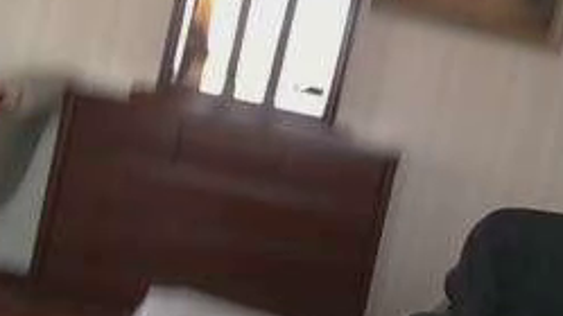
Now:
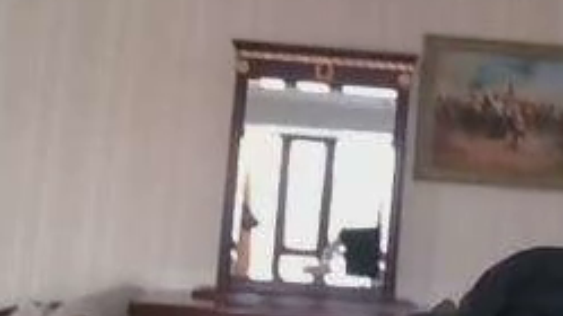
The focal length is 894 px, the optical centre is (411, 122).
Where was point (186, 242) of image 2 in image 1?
[131, 38]
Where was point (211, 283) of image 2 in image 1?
[152, 82]
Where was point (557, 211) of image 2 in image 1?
[509, 63]
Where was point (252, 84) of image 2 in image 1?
out of view
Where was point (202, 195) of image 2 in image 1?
out of view
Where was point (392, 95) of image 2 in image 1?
out of view
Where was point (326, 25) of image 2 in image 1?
out of view
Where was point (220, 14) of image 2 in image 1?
out of view
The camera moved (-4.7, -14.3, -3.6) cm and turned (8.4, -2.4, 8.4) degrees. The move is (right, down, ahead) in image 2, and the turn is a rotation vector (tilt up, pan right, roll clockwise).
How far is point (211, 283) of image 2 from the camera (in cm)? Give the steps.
Same point in image 1: (152, 82)
Lens distortion: small
Without the rotation = (152, 82) rotated by (-8.4, 2.4, -8.4) degrees = (197, 248)
Shift in y = 248 − 283 = -35 px
Pixels from centre = 248 − 122 = 126 px
Depth = (focal length × move down − pixels from centre × move ahead) ÷ shift = (894 × (-14.3) − 126 × (-3.6)) ÷ (-35) = (-12784.2 − (-453.6)) ÷ (-35) = -12330.6 ÷ (-35) = 352.3 cm
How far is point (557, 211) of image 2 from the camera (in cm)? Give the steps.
Same point in image 1: (509, 63)
Lens distortion: small
Without the rotation = (509, 63) rotated by (-8.4, 2.4, -8.4) degrees = (547, 177)
Shift in y = 177 − 211 = -34 px
Pixels from centre = 177 − 122 = 55 px
Depth = (focal length × move down − pixels from centre × move ahead) ÷ shift = (894 × (-14.3) − 55 × (-3.6)) ÷ (-34) = (-12784.2 − (-198)) ÷ (-34) = -12586.2 ÷ (-34) = 370.2 cm
